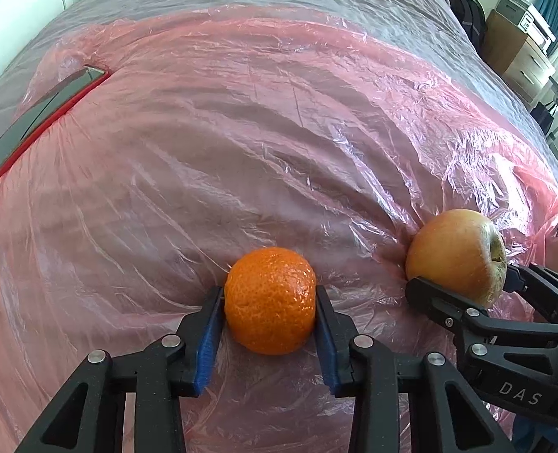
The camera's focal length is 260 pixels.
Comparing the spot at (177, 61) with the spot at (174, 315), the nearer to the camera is the spot at (174, 315).
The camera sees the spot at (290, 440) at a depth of 9 centimeters.
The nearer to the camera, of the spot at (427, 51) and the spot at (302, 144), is the spot at (302, 144).
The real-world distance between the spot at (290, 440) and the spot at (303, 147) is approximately 16 centimeters.
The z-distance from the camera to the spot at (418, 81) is 21 centimeters.
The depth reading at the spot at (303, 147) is 14 centimeters.
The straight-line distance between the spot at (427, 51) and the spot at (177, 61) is 43 centimeters.
